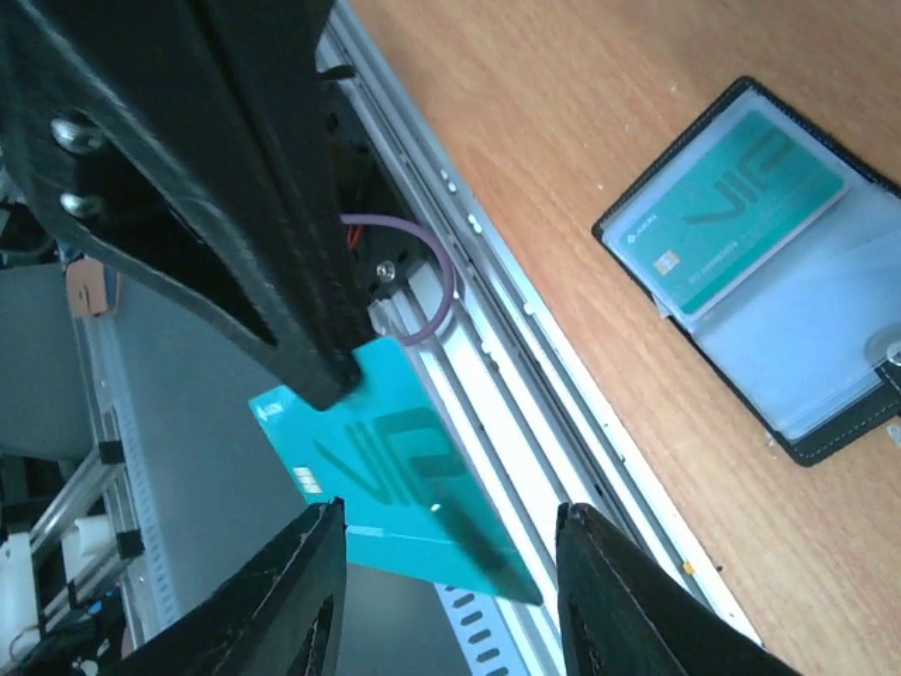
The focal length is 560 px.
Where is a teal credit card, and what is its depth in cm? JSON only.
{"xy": [755, 189], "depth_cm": 25.1}
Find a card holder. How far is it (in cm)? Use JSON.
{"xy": [758, 231], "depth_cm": 25.0}
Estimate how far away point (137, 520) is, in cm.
62.4
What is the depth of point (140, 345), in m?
0.653
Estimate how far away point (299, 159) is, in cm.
9.4
